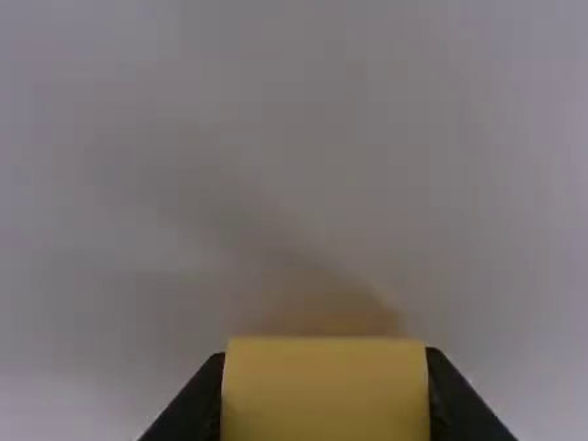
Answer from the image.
the yellow block at [326, 415] separation from fingertips (cm): 1.7
